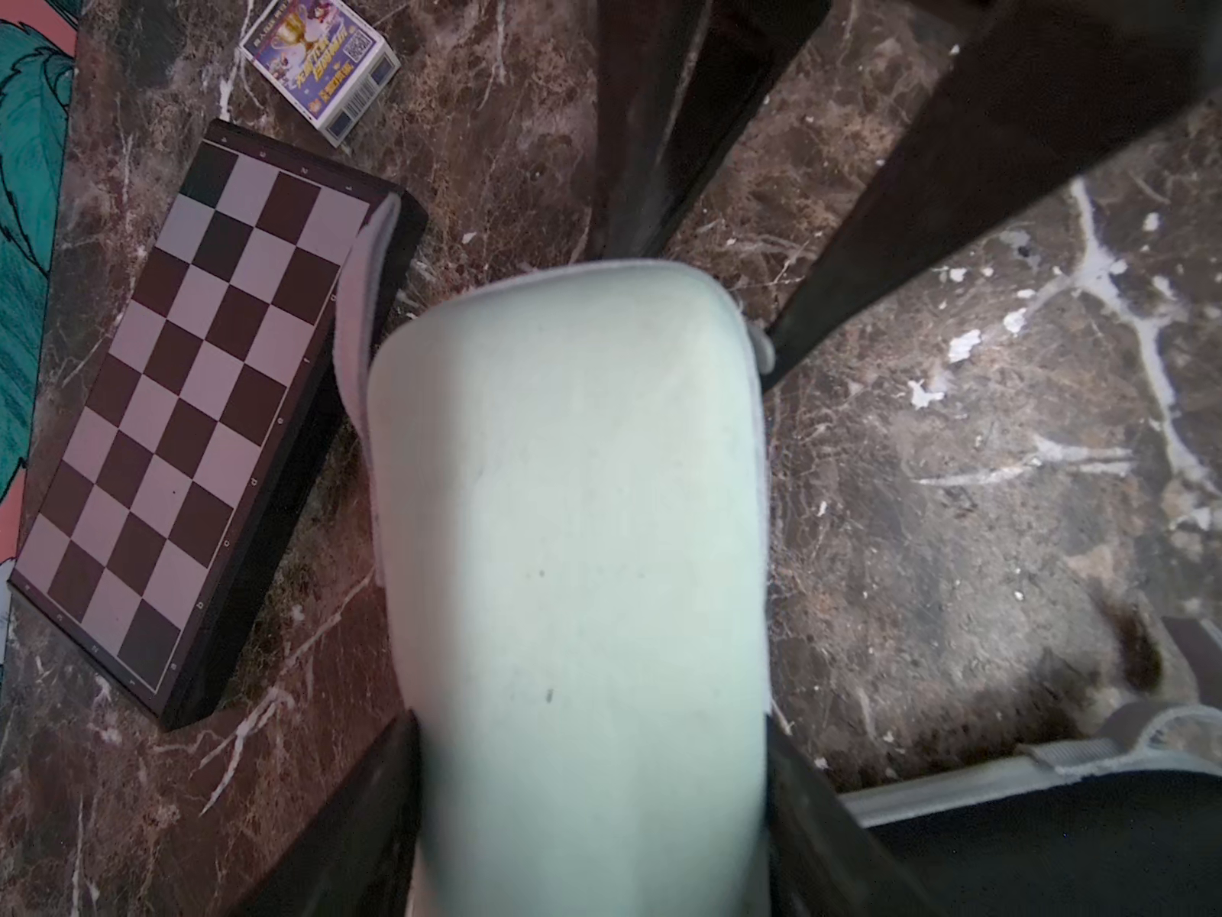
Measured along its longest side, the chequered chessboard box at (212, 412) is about 28 centimeters.
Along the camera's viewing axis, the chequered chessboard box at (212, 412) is 27 centimeters out.
